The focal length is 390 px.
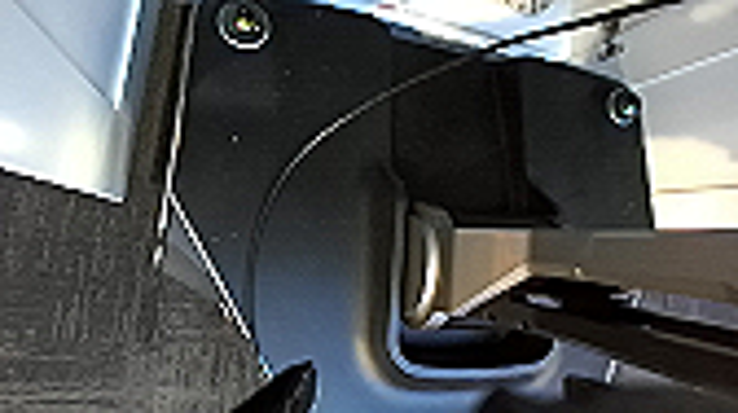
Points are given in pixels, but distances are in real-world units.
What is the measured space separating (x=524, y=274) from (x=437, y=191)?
232 mm

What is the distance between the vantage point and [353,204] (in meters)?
0.42

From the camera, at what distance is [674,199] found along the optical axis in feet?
2.15

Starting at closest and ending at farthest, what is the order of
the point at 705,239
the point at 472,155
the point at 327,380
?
1. the point at 705,239
2. the point at 327,380
3. the point at 472,155

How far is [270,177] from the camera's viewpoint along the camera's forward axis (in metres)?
0.40

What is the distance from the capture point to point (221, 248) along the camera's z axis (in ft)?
1.23

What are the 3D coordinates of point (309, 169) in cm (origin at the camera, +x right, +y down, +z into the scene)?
(-5.7, -5.1, 41.7)

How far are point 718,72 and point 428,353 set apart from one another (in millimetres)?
599

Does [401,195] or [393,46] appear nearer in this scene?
[401,195]

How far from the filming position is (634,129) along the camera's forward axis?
59.4 cm

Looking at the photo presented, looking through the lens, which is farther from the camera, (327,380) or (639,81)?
(639,81)

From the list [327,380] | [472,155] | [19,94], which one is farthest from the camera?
[472,155]

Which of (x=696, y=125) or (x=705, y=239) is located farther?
(x=696, y=125)

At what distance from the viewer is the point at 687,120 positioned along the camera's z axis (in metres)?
0.62

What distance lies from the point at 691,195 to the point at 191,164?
739 mm

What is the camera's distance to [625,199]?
0.57 meters

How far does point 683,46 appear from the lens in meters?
0.62

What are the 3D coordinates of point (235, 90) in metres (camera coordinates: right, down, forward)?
(-0.133, -0.132, 0.405)

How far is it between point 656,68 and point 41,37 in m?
0.83

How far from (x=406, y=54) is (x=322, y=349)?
1.296ft

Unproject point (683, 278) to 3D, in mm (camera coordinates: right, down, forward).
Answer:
(150, 29, 184)

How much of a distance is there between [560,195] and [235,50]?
439 mm

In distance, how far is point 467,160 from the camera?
1.710 ft
